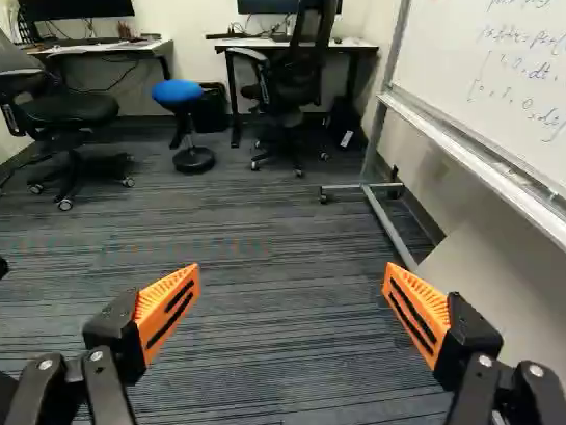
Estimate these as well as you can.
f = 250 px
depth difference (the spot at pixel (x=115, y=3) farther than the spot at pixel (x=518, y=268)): 1.1 m
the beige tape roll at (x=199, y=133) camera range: No beige tape roll in view
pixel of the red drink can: Not visible
